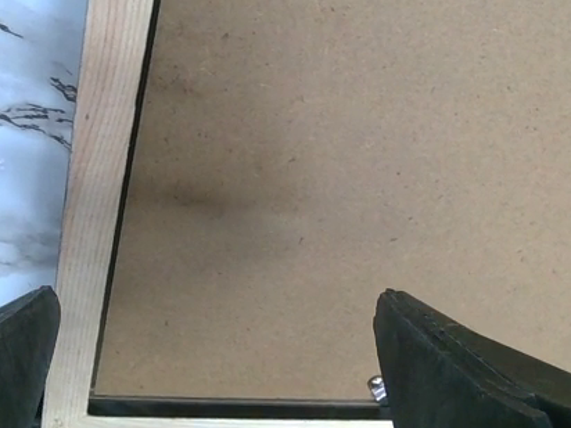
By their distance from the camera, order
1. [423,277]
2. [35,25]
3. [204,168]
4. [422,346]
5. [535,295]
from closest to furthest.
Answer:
[422,346] < [35,25] < [204,168] < [423,277] < [535,295]

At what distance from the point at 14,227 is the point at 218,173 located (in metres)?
0.068

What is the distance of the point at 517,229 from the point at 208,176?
128 mm

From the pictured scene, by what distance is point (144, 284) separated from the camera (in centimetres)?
18.5

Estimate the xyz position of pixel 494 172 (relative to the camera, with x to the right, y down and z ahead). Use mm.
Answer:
(77, -15, 208)

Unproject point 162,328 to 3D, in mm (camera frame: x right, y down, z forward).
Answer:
(-45, 42, 195)

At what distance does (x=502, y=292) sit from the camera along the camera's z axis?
0.774 ft

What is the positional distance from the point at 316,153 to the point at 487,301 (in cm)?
10.7

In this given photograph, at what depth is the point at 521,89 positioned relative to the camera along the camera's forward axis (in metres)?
0.196

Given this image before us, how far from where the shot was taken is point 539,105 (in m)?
0.202

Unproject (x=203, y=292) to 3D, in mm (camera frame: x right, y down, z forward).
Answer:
(-30, 29, 193)

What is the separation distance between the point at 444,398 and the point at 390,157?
0.106 meters

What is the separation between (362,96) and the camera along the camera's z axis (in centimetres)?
18.0

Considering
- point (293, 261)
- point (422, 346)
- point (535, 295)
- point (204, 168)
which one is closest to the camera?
point (422, 346)

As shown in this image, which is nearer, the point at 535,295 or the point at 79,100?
the point at 79,100

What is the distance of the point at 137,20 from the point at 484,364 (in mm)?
117

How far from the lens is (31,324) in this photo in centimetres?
12.2

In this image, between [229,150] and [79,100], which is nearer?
[79,100]

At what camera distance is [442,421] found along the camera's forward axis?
102mm

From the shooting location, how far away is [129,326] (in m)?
0.190

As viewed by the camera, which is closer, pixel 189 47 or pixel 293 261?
pixel 189 47

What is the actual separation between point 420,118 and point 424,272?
6.3cm

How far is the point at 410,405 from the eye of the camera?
4.70 inches
